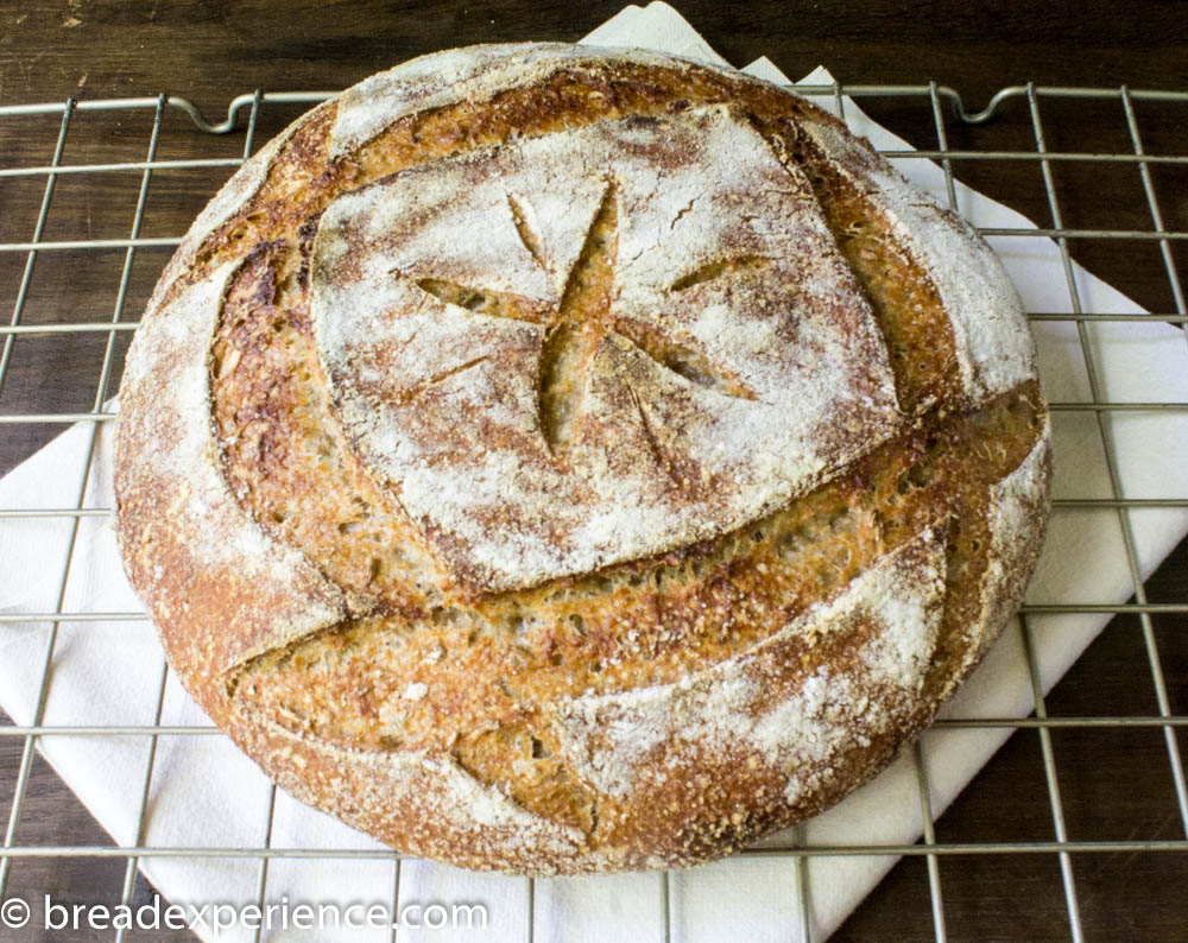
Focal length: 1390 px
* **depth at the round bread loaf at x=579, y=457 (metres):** 0.361
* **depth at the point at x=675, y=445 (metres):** 0.363
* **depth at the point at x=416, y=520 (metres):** 0.357
